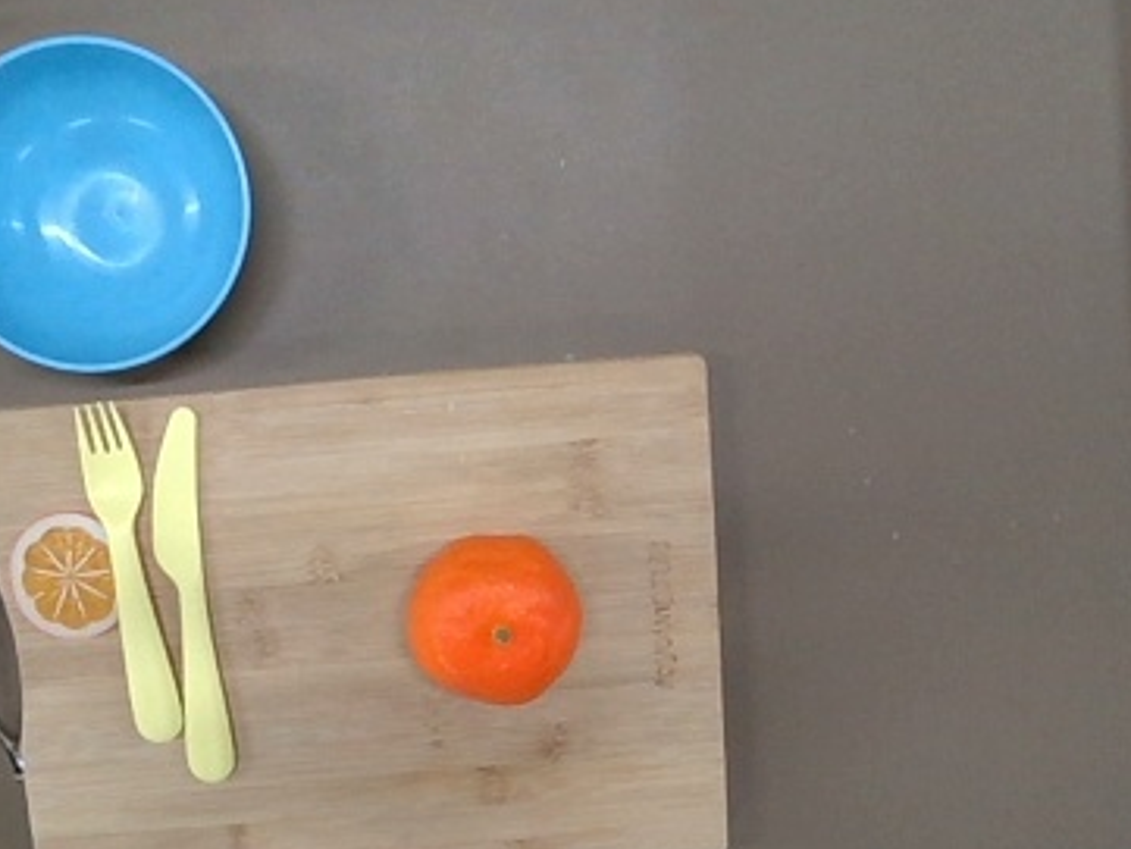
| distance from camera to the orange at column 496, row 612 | 19.6 in |
